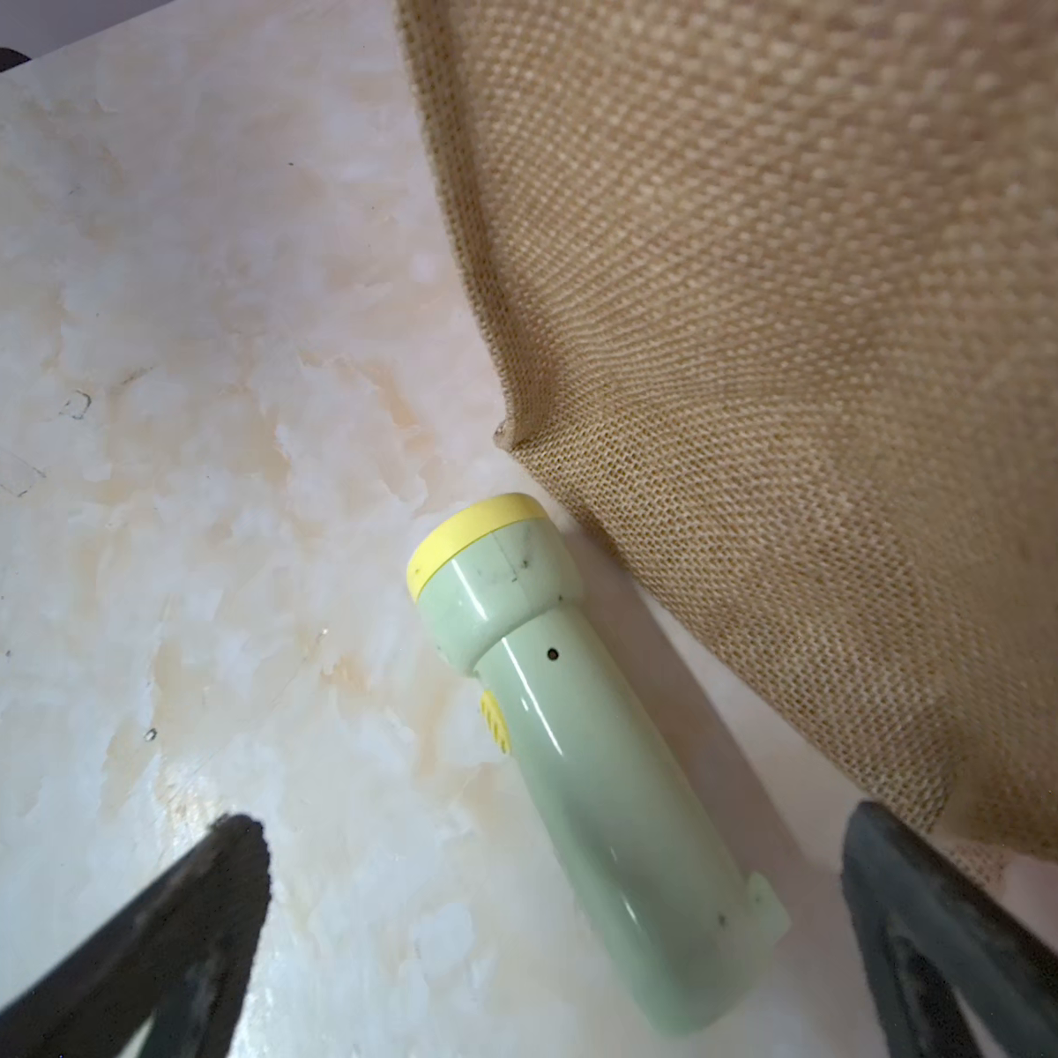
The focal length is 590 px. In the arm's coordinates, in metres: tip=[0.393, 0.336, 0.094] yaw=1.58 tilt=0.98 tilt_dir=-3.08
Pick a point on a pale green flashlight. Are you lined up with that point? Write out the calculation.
Pale green flashlight: at (582, 751)
Spot straight below the gripper: (571, 853)
Gap right in the image ≈ 0.003 m
Gap up in the image ≈ 0.020 m
Image right, in the arm's axes = (cos(yaw), sin(yaw)) = (cos(1.58), sin(1.58)) = (-0.009, 1.000)
Image up, in the arm's axes = (-sin(yaw), cos(yaw)) = (-1.000, -0.009)
Move = gap right × image right + gap up × image up = 0.003 × (-0.009, 1.000) + 0.020 × (-1.000, -0.009) = (-0.020, 0.003) m
Goal = tip + move = (0.393, 0.336) + (-0.020, 0.003) = (0.373, 0.339) m
Length of the move = √((-0.020)² + 0.003²) = 0.02022 m
Lined up (within 0.02 m)? 0.02022 ≥ 0.02, so no
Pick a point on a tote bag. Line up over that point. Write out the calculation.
Tote bag: at (921, 368)
Spot straight below the gripper: (571, 853)
Gap right in the image ≈ 0.054 m
Gap up in the image ≈ 0.055 m
Image right, in the arm's axes = (cos(yaw), sin(yaw)) = (cos(1.58), sin(1.58)) = (-0.009, 1.000)
Image up, in the arm's axes = (-sin(yaw), cos(yaw)) = (-1.000, -0.009)
Move = gap right × image right + gap up × image up = 0.054 × (-0.009, 1.000) + 0.055 × (-1.000, -0.009) = (-0.055, 0.054) m
Goal = tip + move = (0.393, 0.336) + (-0.055, 0.054) = (0.338, 0.390) m
Length of the move = √((-0.055)² + 0.054²) = 0.077 m
Lined up before moving (within 0.02 m)? 0.077 ≥ 0.02, so no
